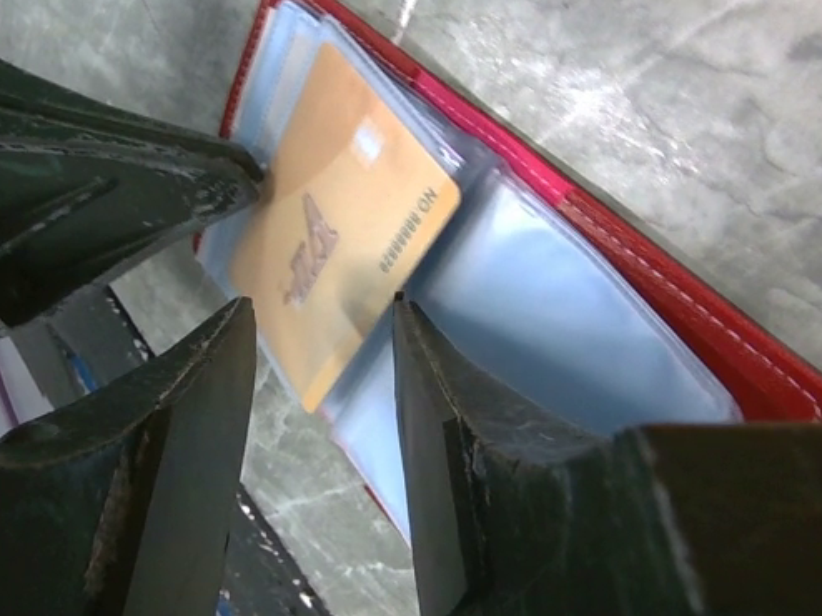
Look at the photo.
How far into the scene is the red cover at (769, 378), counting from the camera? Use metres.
around 0.107 m
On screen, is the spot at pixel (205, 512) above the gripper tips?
no
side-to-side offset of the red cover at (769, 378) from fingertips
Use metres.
0.075 m to the right
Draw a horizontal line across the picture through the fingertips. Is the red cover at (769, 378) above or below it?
below
